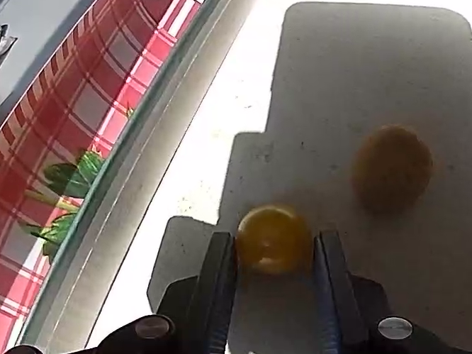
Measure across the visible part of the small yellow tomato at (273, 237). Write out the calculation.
True span ≈ 2.0 cm
Opposite edges: (273, 204), (273, 275)
Span in pixels = 275 - 204 = 71 px
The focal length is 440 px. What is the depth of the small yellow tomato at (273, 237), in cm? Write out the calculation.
Depth = focal length * true span / span in pixels = 440 * 2.0 / 71 = 12.4 cm
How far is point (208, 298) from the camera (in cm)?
8.5
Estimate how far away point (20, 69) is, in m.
0.961
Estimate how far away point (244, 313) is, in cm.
12.0
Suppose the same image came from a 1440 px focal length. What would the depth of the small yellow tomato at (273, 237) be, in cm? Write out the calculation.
Depth = focal length * true span / span in pixels = 1440 * 2.0 / 71 = 40.6 cm
